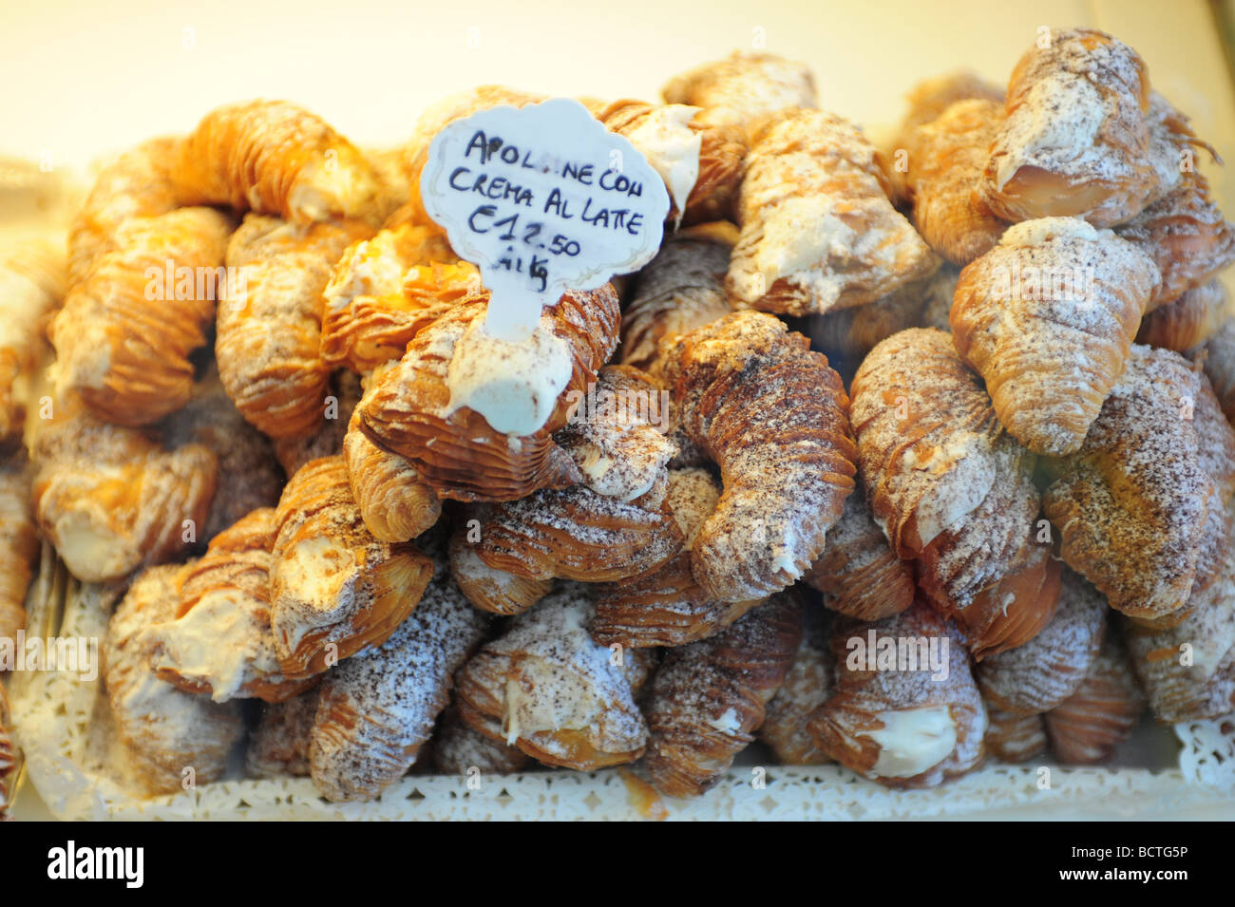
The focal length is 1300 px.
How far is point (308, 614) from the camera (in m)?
0.415
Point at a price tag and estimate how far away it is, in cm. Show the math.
Position in the image: (541, 206)
Opposite edges: (423, 174), (659, 238)
Size in the image = √((659 - 423)² + (238 - 174)²) = 245 px
True size ≈ 6.9 cm
Depth = focal length · true size / size in the image = 1300 · 6.9 / 245 = 36.6 cm
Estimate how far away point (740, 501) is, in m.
0.406
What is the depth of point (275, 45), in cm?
49.7
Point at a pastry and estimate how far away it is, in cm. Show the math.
Position in the image: (952, 489)
Opposite edges: (888, 338), (1019, 644)
Size in the image = √((1019 - 888)² + (644 - 338)²) = 333 px
True size ≈ 10.8 cm
Depth = focal length · true size / size in the image = 1300 · 10.8 / 333 = 42.2 cm
